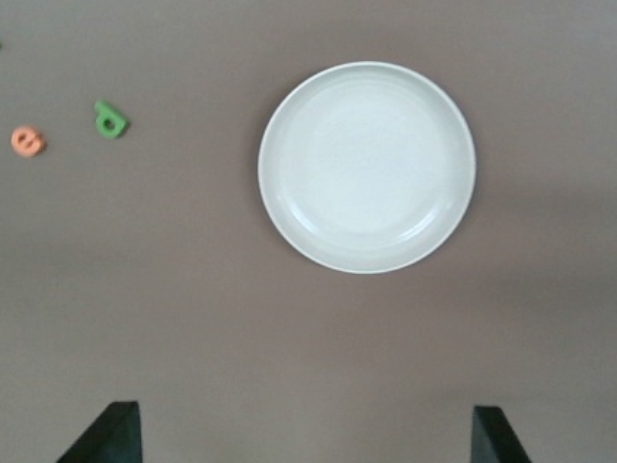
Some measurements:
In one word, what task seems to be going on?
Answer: Sorting
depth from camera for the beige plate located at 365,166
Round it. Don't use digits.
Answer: Fifty-three centimetres.
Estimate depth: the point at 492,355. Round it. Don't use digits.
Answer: Fifty-nine centimetres.
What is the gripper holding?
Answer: The gripper isn't holding anything.
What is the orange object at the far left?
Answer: A small toy letter e
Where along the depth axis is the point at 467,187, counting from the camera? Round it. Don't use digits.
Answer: Fifty-one centimetres.
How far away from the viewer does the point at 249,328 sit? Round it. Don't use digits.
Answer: Fifty-nine centimetres.
